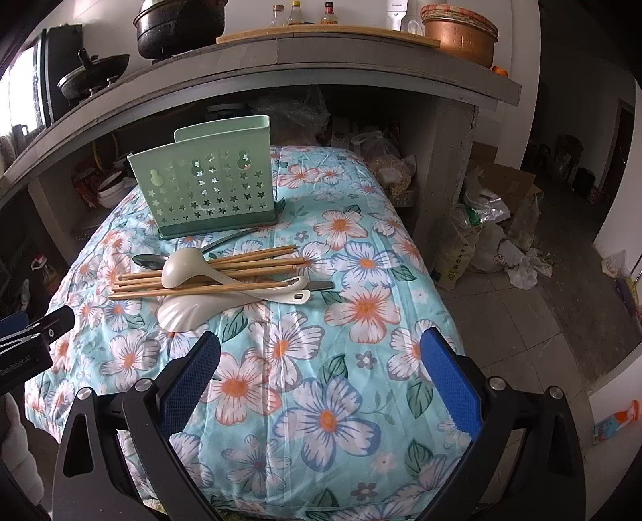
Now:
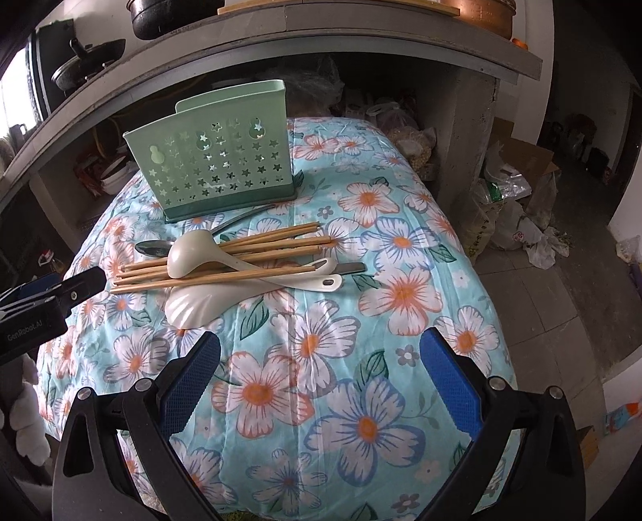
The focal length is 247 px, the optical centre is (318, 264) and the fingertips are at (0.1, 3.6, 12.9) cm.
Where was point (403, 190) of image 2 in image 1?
[373, 217]
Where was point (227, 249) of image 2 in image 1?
[214, 266]
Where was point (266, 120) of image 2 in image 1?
[252, 153]
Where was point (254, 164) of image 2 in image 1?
[241, 191]
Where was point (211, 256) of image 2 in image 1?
[200, 270]
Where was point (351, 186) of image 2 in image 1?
[326, 214]
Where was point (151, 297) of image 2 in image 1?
[146, 303]
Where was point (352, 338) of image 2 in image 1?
[317, 344]
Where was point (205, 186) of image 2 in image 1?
[197, 208]
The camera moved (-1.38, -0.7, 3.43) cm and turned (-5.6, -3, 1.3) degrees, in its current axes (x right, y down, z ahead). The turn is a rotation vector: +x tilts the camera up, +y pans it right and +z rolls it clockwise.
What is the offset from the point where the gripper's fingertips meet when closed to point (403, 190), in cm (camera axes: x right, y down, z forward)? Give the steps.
Match in image 1: (373, 217)
Lens distortion: too large to triangulate
Depth ≈ 27.6 cm
Right of the camera ≈ 10.3 cm
Down from the camera ≈ -8.9 cm
From the fingertips = (right, down, depth) - fingertips = (10.3, -8.9, 27.6) - (0.1, 3.6, 12.9) = (10.2, -12.5, 14.7) cm
Between the fingers? no
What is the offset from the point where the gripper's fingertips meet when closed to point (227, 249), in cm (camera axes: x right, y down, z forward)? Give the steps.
Match in image 1: (214, 266)
Lens distortion: small
Corrected for the turn = (214, 266) rotated by (5.6, 3, -1.3) degrees = (228, 244)
Disparity in y = 244 - 249 = -5 px, too small to triangulate
Depth ≈ 23.3 cm
Right of the camera ≈ -9.0 cm
Down from the camera ≈ -1.5 cm
From the fingertips = (right, down, depth) - fingertips = (-9.0, -1.5, 23.3) - (0.1, 3.6, 12.9) = (-9.1, -5.1, 10.4) cm
Between the fingers? no
